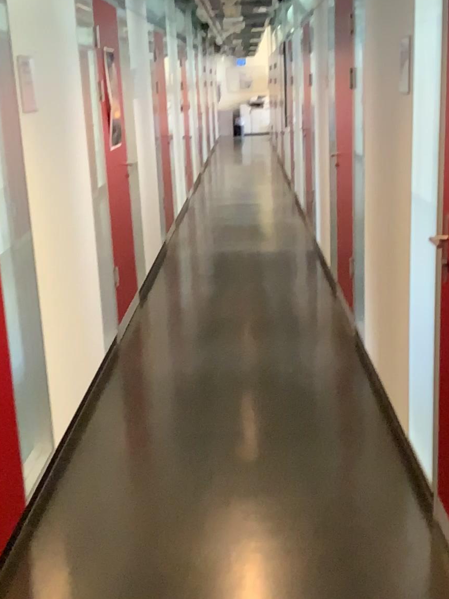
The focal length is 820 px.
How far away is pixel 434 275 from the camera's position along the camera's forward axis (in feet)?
9.22

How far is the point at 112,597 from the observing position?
261 centimetres

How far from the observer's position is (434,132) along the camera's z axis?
113 inches

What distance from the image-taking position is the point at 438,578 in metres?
2.59

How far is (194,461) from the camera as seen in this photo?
352cm

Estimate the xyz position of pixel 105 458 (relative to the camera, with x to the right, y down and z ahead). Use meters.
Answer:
(-0.52, 0.69, 3.60)

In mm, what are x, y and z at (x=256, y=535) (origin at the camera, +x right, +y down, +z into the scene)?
(113, 834, 2920)

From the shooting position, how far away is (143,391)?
4.37 meters

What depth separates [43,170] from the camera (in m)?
3.60

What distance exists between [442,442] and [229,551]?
0.82 meters

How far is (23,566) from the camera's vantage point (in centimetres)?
281

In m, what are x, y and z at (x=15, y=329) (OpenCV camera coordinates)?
(-0.78, 0.11, 3.07)

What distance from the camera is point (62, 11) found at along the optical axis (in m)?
3.90

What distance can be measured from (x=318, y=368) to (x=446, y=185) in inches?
86.3

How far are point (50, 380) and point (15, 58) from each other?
4.44 ft
